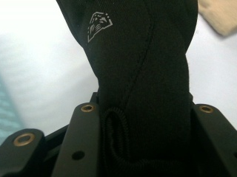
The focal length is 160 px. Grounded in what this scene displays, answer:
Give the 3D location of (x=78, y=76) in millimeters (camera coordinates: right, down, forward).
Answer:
(-56, -17, 227)

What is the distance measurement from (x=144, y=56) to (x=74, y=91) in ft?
0.54

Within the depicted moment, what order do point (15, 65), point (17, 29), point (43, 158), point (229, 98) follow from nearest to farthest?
point (43, 158) → point (229, 98) → point (15, 65) → point (17, 29)

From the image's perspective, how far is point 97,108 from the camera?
82 mm

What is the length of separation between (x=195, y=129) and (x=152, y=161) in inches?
0.99

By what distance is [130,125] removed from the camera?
0.07 meters

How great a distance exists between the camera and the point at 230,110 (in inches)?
8.05

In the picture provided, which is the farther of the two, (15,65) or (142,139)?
(15,65)

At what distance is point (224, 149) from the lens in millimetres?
53

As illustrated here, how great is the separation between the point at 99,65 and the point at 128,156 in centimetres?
4.3

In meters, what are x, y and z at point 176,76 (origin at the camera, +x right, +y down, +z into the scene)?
(0.026, -0.006, 0.072)

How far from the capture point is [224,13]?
0.777ft

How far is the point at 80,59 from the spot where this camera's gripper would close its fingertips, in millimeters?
150

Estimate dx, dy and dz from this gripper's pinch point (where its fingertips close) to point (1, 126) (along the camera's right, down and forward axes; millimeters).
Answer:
(-117, 39, 44)

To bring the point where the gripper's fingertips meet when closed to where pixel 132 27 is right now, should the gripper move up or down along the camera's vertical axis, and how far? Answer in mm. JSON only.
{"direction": "up", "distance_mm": 24}

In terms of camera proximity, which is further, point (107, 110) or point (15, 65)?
point (15, 65)

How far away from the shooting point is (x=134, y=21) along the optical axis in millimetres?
76

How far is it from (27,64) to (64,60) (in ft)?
0.17

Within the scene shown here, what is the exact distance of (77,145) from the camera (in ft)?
0.19

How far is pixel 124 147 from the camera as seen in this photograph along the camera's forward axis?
6.8cm

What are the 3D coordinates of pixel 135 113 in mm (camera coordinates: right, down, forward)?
(7, 11, 68)

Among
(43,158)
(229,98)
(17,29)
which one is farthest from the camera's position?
(17,29)

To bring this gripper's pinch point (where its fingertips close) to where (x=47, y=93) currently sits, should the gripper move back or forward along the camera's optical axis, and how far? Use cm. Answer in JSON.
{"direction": "forward", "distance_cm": 11.2}

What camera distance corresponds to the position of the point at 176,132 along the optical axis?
6.9 cm

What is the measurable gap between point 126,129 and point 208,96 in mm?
188

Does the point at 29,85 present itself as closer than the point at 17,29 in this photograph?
Yes
